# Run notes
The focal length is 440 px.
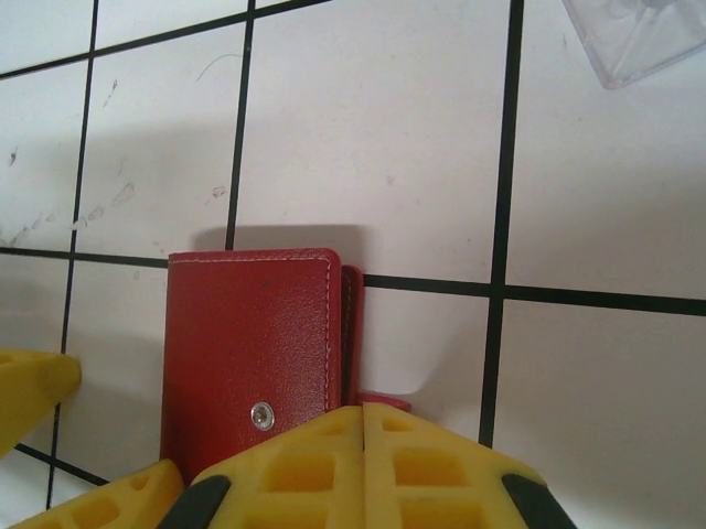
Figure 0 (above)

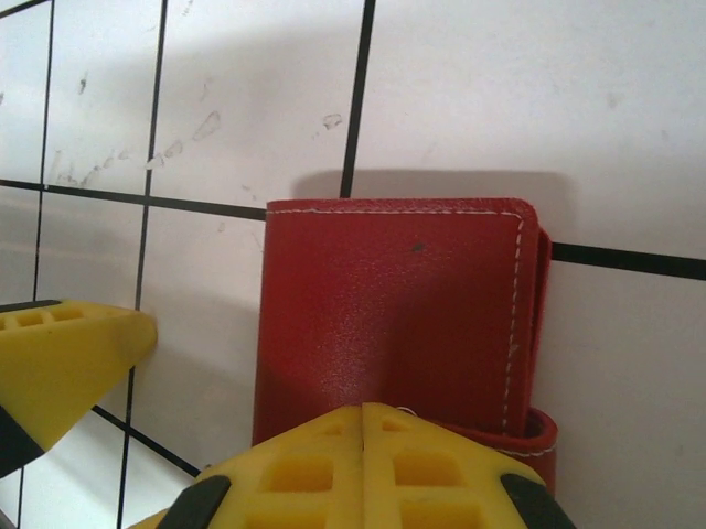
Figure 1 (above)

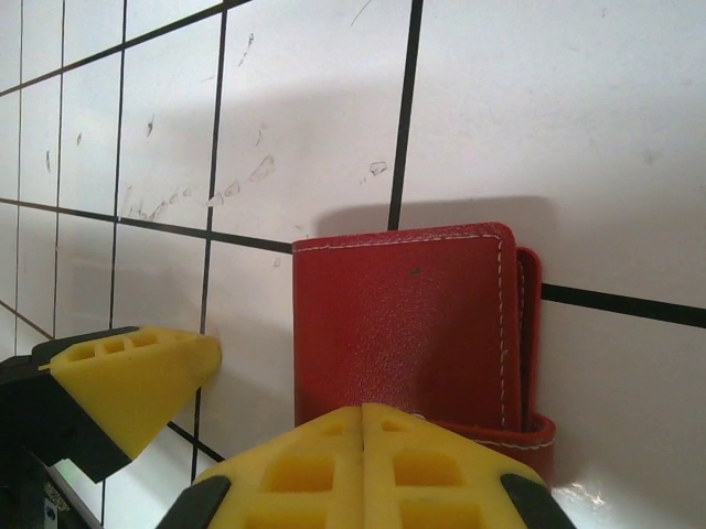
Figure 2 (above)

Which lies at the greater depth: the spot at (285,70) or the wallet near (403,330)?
That's the spot at (285,70).
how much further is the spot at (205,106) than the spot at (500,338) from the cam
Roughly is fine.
The gap is 0.10 metres.
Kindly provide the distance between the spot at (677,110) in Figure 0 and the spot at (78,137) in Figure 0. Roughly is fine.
I get 0.24 metres.
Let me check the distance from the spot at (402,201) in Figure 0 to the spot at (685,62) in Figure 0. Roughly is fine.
Around 0.08 metres.
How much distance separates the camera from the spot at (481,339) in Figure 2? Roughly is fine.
Approximately 0.10 metres.
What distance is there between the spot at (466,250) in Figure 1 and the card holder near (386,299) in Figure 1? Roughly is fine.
It comes to 0.02 metres.
